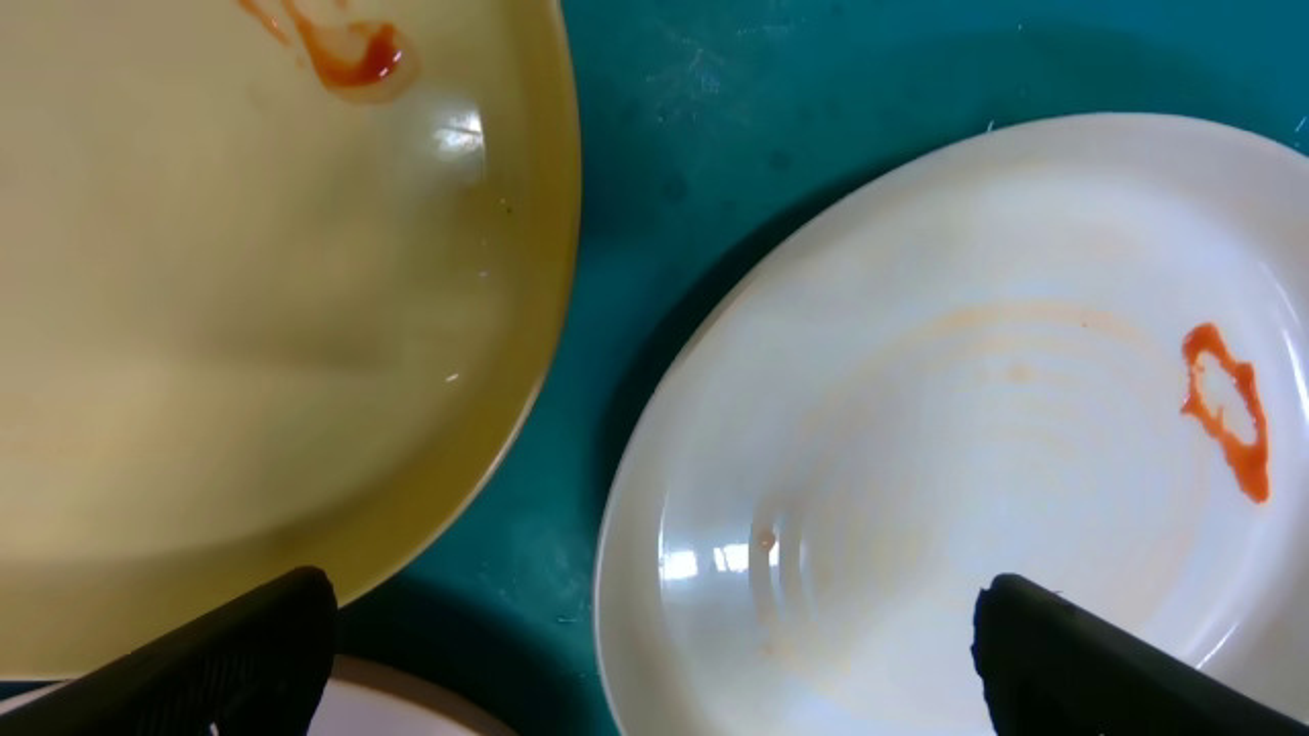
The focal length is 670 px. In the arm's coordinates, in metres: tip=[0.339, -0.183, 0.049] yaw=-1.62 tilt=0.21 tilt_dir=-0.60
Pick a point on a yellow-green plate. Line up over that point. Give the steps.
Yellow-green plate: at (248, 307)
Going straight down, the gripper lands at: (628, 481)
Error right in the picture: about -0.070 m
Error up in the picture: about 0.036 m
Picture right, in the arm's axes = (cos(yaw), sin(yaw)) = (cos(-1.62), sin(-1.62)) = (-0.049, -0.999)
Picture up, in the arm's axes = (-sin(yaw), cos(yaw)) = (0.999, -0.049)
Move = error right * picture right + error up * picture up = -0.070 * (-0.049, -0.999) + 0.036 * (0.999, -0.049) = (0.039, 0.068) m
Target = tip + move = (0.339, -0.183) + (0.039, 0.068) = (0.378, -0.115) m
Distance to move = sqrt(0.039^2 + 0.068^2) = 0.078 m
Lined up before moving (within 0.02 m)? 0.078 >= 0.02, so no
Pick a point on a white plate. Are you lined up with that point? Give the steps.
White plate: at (962, 428)
Going straight down, the gripper lands at: (628, 481)
Error right in the picture: about 0.077 m
Error up in the picture: about 0.006 m
Picture right, in the arm's axes = (cos(yaw), sin(yaw)) = (cos(-1.62), sin(-1.62)) = (-0.049, -0.999)
Picture up, in the arm's axes = (-sin(yaw), cos(yaw)) = (0.999, -0.049)
Move = error right * picture right + error up * picture up = 0.077 * (-0.049, -0.999) + 0.006 * (0.999, -0.049) = (0.002, -0.077) m
Target = tip + move = (0.339, -0.183) + (0.002, -0.077) = (0.341, -0.260) m
Distance to move = sqrt(0.002^2 + (-0.077)^2) = 0.077 m
Lined up (within 0.02 m)? 0.077 >= 0.02, so no
